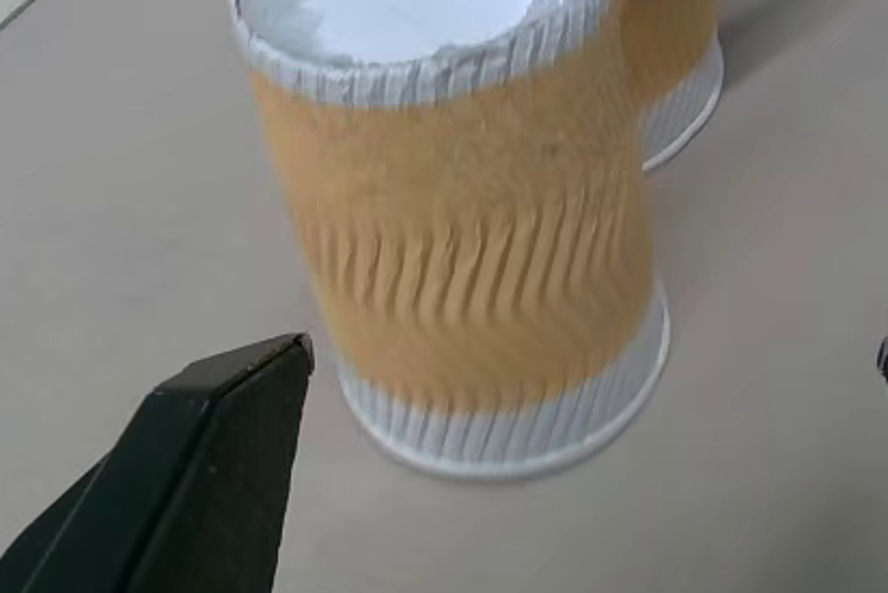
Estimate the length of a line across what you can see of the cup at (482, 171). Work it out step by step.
Actual size ≈ 5.8 cm
Opposite edges: (295, 225), (637, 127)
Size in the image = √((637 − 295)² + (225 − 127)²) = 356 px
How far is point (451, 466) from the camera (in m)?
0.16
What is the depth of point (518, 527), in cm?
15.7
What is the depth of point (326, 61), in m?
0.12
